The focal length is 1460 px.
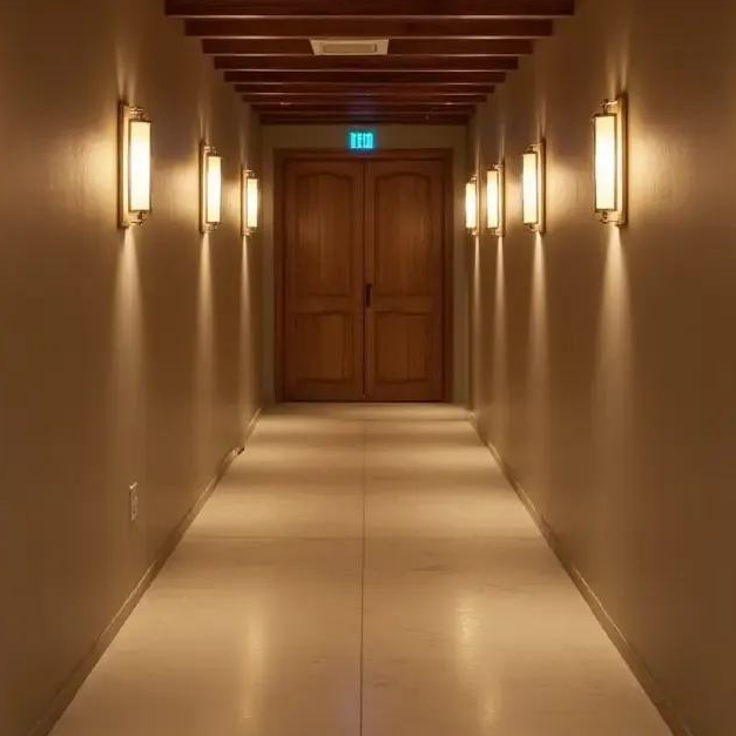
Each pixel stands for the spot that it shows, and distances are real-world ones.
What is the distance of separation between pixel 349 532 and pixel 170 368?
1217mm

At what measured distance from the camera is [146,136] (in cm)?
533

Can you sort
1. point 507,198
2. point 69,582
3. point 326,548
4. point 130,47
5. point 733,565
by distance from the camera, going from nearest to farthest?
point 733,565, point 69,582, point 130,47, point 326,548, point 507,198

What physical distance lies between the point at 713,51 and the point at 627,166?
1194 millimetres

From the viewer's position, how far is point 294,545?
22.1 ft

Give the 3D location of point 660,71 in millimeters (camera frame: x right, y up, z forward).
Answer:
(882, 896, 4393)

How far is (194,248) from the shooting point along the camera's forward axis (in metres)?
7.43

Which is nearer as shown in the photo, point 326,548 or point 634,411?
point 634,411

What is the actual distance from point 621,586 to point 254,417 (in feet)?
21.7

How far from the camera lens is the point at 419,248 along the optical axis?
41.9 ft

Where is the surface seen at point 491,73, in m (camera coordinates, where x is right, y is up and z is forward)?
(0.72, 1.73, 8.55)

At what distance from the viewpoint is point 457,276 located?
12706 mm

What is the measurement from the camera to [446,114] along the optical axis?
1172 centimetres

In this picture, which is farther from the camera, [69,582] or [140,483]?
[140,483]

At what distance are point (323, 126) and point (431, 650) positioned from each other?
8048 mm

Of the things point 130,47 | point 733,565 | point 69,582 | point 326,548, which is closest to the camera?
point 733,565

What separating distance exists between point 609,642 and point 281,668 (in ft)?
3.82

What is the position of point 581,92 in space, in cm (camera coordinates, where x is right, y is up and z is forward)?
(87, 112, 590)

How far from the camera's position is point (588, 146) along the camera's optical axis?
18.5ft

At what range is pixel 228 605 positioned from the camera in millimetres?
5619

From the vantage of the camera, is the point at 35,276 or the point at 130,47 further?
the point at 130,47

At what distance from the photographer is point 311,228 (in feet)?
41.8

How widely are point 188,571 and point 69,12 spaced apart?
8.76 ft
